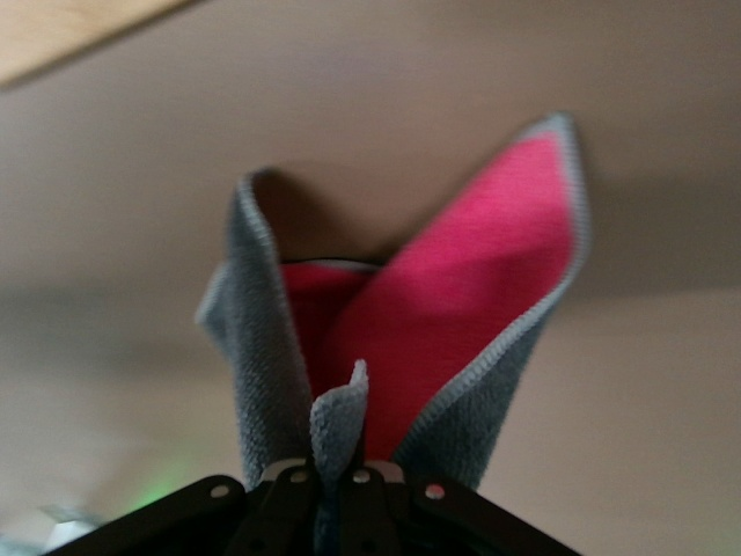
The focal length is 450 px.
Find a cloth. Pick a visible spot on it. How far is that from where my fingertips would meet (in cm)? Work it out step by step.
Where the fingertips would meet: at (343, 443), depth ≈ 16.4 cm
Cloth: at (444, 323), depth ≈ 19.0 cm
Forward = object depth − fingertip depth = 19.0 − 16.4 = 2.6 cm
Right of the fingertips ≈ 4.1 cm
Down from the fingertips ≈ -4.1 cm
Distance = √(forward² + right² + down²) = √(2.6² + 4.1² + (-4.1)²) = 6.4 cm
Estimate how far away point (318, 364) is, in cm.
22.4
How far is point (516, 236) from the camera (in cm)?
17.3
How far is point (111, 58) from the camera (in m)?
0.200
